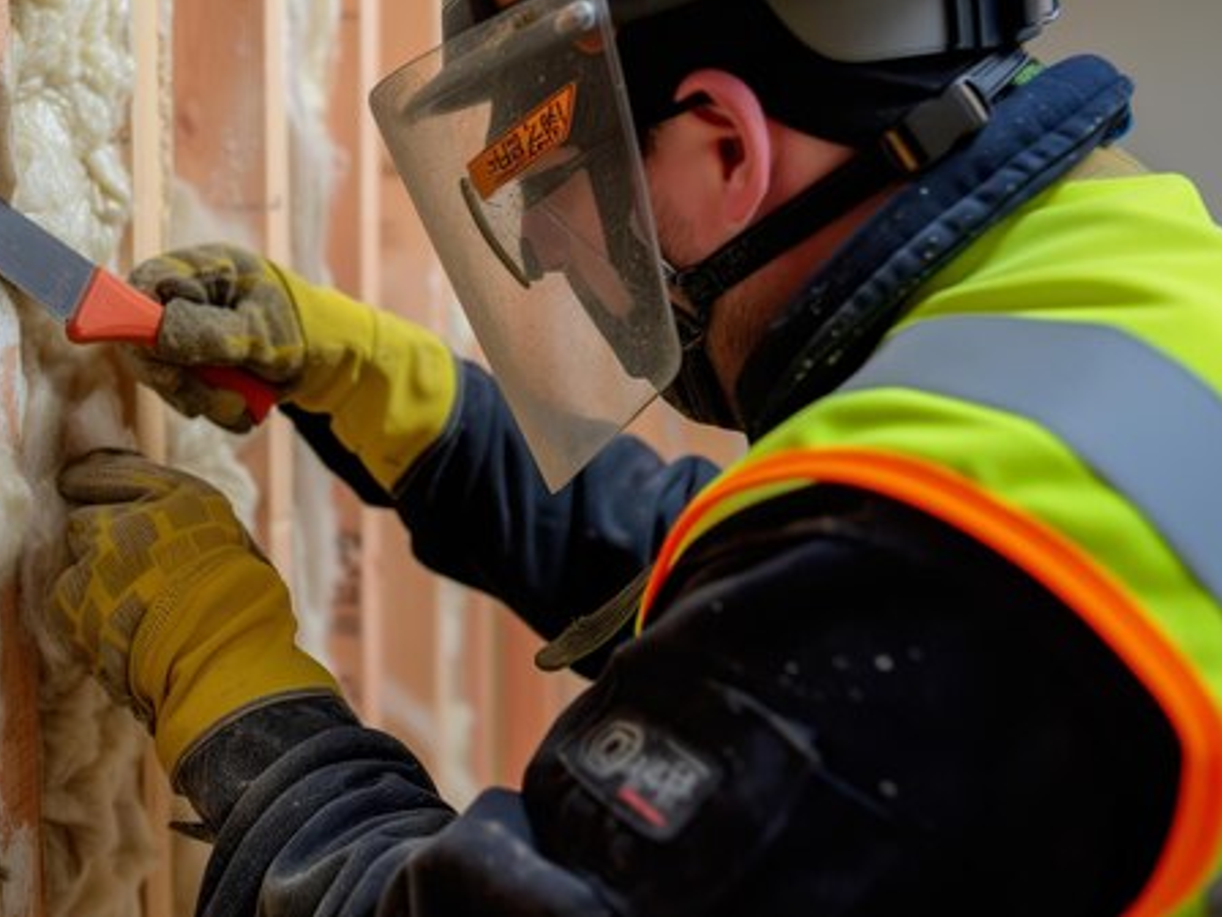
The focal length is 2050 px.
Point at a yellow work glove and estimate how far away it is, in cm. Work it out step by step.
Location: (295, 353)
Endpoints: (132, 282), (448, 416)
Apparent size = √((448 − 132)² + (416 − 282)²) = 343 px
Actual size ≈ 19.0 cm
Depth = focal length × actual size / apparent size = 2050 × 19.0 / 343 = 113.6 cm
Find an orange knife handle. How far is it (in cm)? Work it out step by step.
Location: (143, 328)
Endpoints: (83, 296), (271, 405)
Apparent size = √((271 − 83)² + (405 − 296)²) = 217 px
Actual size ≈ 10.7 cm
Depth = focal length × actual size / apparent size = 2050 × 10.7 / 217 = 101.1 cm
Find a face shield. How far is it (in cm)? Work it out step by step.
Location: (541, 216)
Endpoints: (492, 20), (595, 451)
Apparent size = √((595 − 492)² + (451 − 20)²) = 443 px
Actual size ≈ 20.4 cm
Depth = focal length × actual size / apparent size = 2050 × 20.4 / 443 = 94.4 cm
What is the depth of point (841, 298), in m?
0.853
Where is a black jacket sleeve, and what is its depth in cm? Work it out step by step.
Location: (519, 517)
Endpoints: (290, 413), (661, 539)
Apparent size = √((661 − 290)² + (539 − 413)²) = 392 px
Actual size ≈ 22.7 cm
Depth = focal length × actual size / apparent size = 2050 × 22.7 / 392 = 118.7 cm
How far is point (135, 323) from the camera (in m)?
1.012
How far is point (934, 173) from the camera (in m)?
0.853
